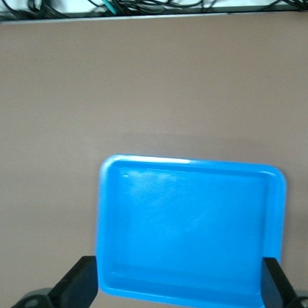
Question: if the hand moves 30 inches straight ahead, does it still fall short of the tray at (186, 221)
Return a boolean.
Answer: False

